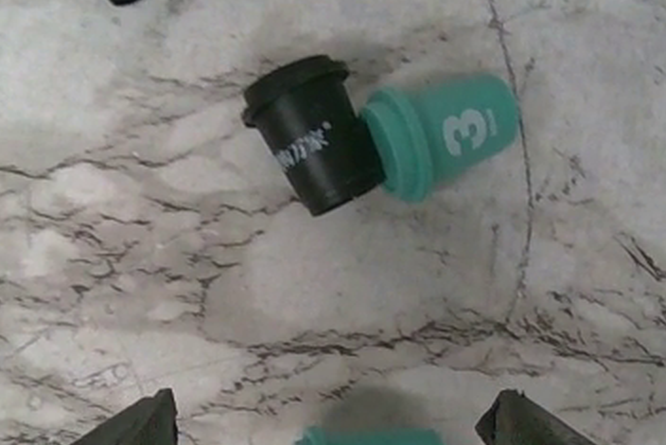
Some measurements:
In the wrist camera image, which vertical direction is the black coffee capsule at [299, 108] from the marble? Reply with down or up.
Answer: up
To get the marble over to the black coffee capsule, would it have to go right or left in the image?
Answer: right
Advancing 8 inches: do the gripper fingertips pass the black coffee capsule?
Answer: yes
